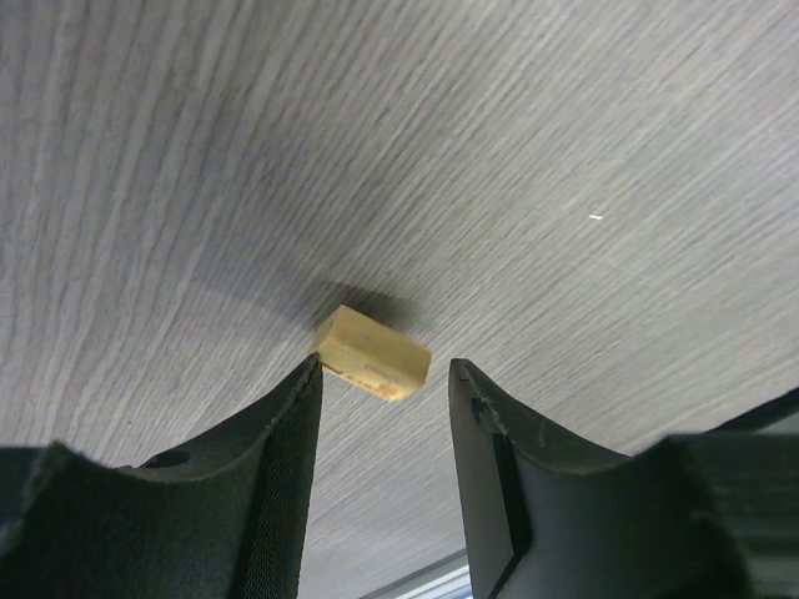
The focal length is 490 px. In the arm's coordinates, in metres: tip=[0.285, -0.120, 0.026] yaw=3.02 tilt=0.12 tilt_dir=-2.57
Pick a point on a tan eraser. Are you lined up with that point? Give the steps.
Tan eraser: at (372, 356)
Going straight down, the gripper lands at: (389, 362)
Gap right in the image ≈ -0.005 m
Gap up in the image ≈ 0.009 m
Image right, in the arm's axes = (cos(yaw), sin(yaw)) = (cos(3.02), sin(3.02)) = (-0.993, 0.121)
Image up, in the arm's axes = (-sin(yaw), cos(yaw)) = (-0.121, -0.993)
Move = gap right · image right + gap up · image up = -0.005 · (-0.993, 0.121) + 0.009 · (-0.121, -0.993) = (0.004, -0.010) m
Target = tip + move = (0.285, -0.120) + (0.004, -0.010) = (0.289, -0.130) m
Distance to move = √(0.004² + (-0.010)²) = 0.011 m
Lined up (within 0.02 m)? 0.011 < 0.02, so yes
